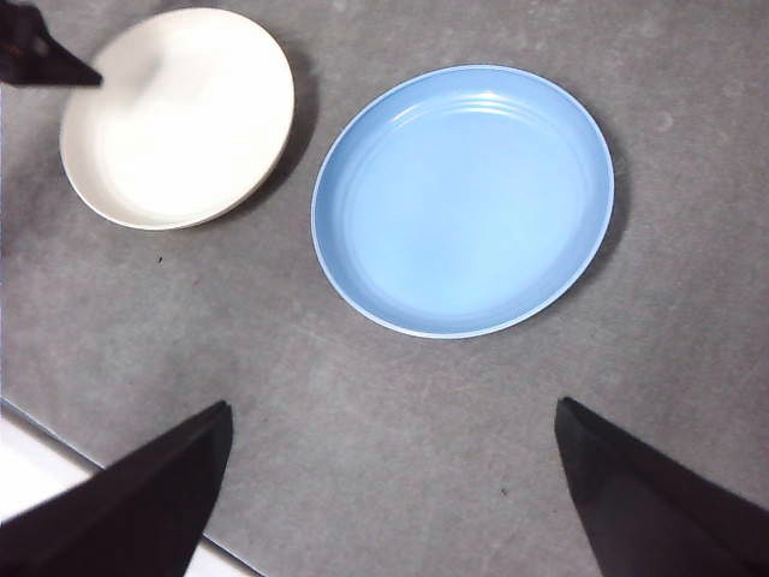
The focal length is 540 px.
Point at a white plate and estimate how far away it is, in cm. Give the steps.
Pixel: (180, 114)
Edges: (90, 208), (267, 31)
Span in the image = sqrt((267 - 90)^2 + (208 - 31)^2) = 250 px
Actual span ≈ 20.3 cm
Distance = focal length * actual span / span in the image = 540 * 20.3 / 250 = 43.8 cm
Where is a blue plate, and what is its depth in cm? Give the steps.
Pixel: (463, 197)
Edges: (312, 239), (612, 165)
Span in the image = sqrt((612 - 312)^2 + (239 - 165)^2) = 309 px
Actual span ≈ 20.0 cm
Distance = focal length * actual span / span in the image = 540 * 20.0 / 309 = 35.0 cm
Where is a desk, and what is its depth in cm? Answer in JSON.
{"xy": [674, 335], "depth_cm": 31.5}
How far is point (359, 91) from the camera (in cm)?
44.2
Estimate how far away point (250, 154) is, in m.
0.439
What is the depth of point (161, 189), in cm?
45.3
